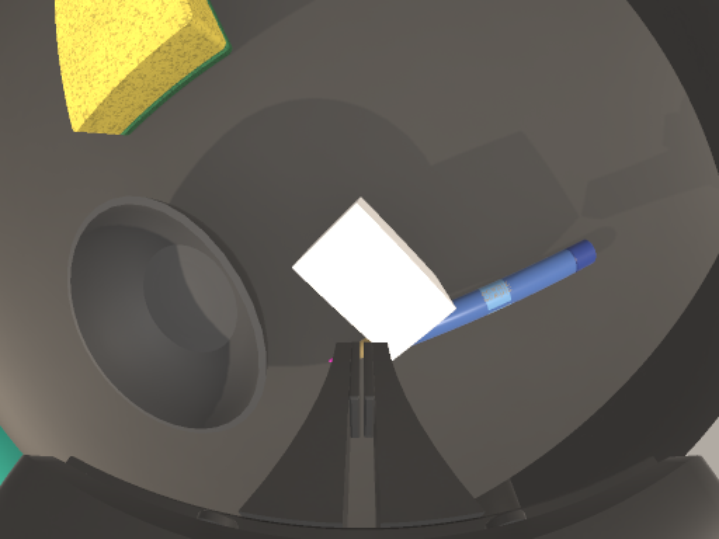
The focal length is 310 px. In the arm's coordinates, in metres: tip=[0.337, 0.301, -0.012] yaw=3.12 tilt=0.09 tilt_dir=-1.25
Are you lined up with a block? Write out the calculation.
Block: pixel (375, 280)
Spot straight below the gripper: (363, 330)
Offset right in the picture ≈ 0.004 m
Offset up in the picture ≈ 0.018 m
Picture right, in the arm's axes = (cos(yaw), sin(yaw)) = (cos(3.12), sin(3.12)) = (-1.000, 0.022)
Picture up, in the arm's axes = (-sin(yaw), cos(yaw)) = (-0.022, -1.000)
Move = offset right · picture right + offset up · picture up = 0.004 · (-1.000, 0.022) + 0.018 · (-0.022, -1.000) = (-0.004, -0.018) m
Target = tip + move = (0.337, 0.301) + (-0.004, -0.018) = (0.333, 0.283) m
Length of the move = √((-0.004)² + (-0.018)²) = 0.018 m
Lined up (within 0.02 m)? 0.018 < 0.02, so yes
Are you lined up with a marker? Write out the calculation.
Marker: pixel (513, 288)
Spot straight below the gripper: (363, 330)
Offset right in the picture ≈ 0.063 m
Offset up in the picture ≈ 0.005 m
Picture right, in the arm's axes = (cos(yaw), sin(yaw)) = (cos(3.12), sin(3.12)) = (-1.000, 0.022)
Picture up, in the arm's axes = (-sin(yaw), cos(yaw)) = (-0.022, -1.000)
Move = offset right · picture right + offset up · picture up = 0.063 · (-1.000, 0.022) + 0.005 · (-0.022, -1.000) = (-0.063, -0.004) m
Target = tip + move = (0.337, 0.301) + (-0.063, -0.004) = (0.274, 0.297) m
Length of the move = √((-0.063)² + (-0.004)²) = 0.063 m
Lined up (within 0.02 m)? 0.063 ≥ 0.02, so no
